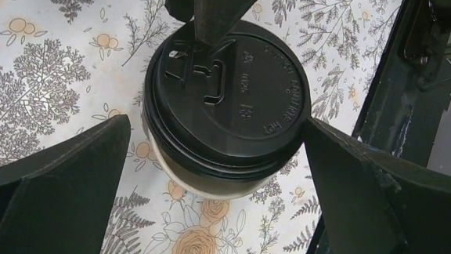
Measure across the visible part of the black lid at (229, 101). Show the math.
Real span ~ 8.2 cm
Edges: (145, 101), (309, 101)
Span in the image = 309 - 145 = 164 px
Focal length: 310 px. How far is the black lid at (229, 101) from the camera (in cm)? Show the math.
Distance from the camera = focal length * real span / span in the image = 310 * 8.2 / 164 = 15.5 cm
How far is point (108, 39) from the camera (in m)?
0.25
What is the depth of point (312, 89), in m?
0.33
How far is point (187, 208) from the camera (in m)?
0.26
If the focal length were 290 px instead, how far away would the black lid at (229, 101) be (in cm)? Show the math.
Distance from the camera = focal length * real span / span in the image = 290 * 8.2 / 164 = 14.5 cm
